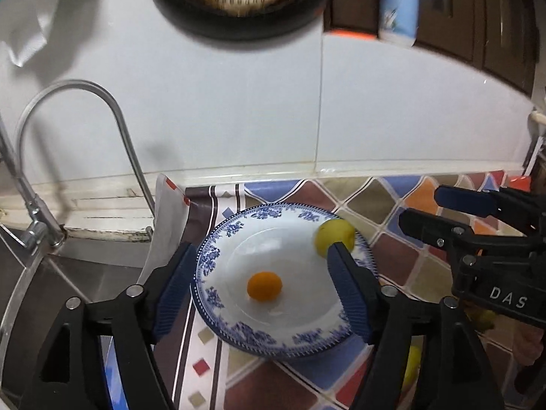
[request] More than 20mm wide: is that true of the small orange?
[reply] yep
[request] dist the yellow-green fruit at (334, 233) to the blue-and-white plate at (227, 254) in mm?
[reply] Around 134mm.
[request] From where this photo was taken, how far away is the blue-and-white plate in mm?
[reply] Maybe 281mm.
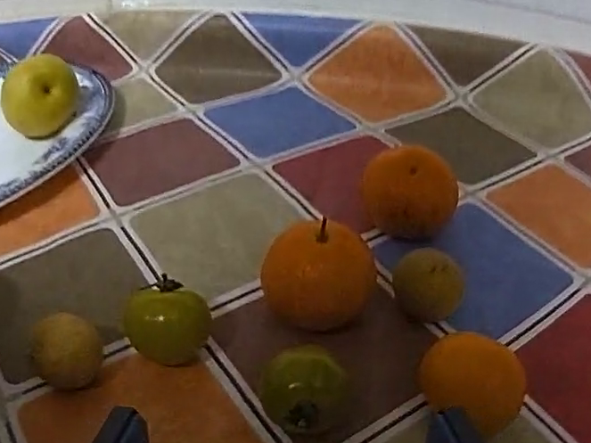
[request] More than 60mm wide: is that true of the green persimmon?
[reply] nope
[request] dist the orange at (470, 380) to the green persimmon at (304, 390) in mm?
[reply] Around 51mm.
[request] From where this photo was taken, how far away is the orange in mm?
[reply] Maybe 158mm.
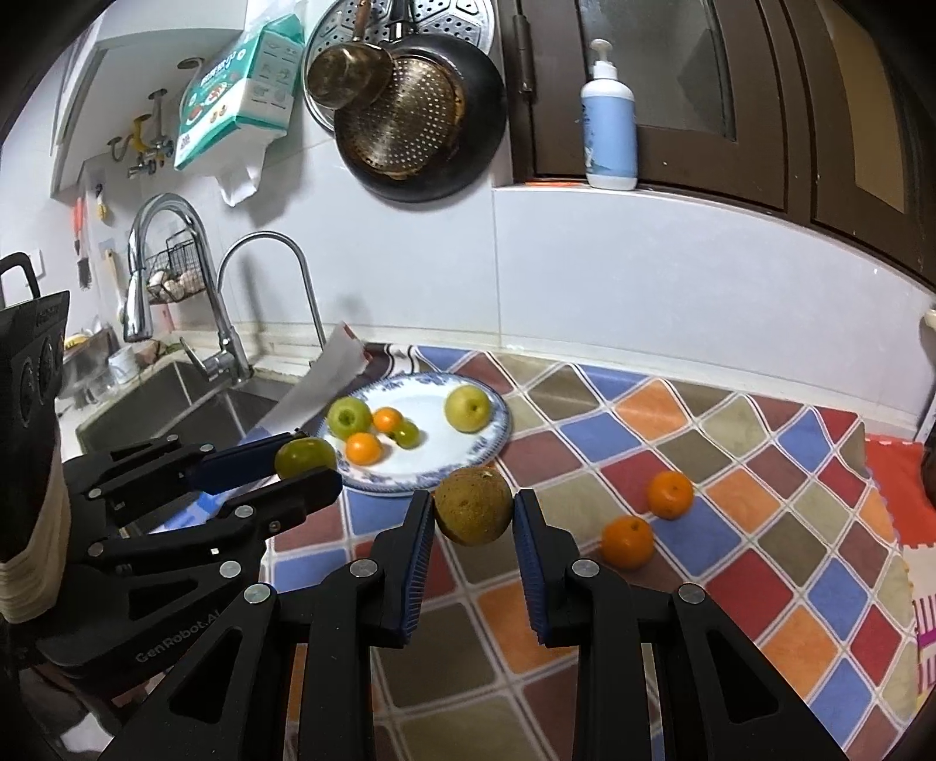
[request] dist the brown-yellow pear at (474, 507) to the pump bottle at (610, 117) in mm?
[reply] Around 396mm.
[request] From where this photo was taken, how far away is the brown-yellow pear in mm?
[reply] Maybe 109mm.
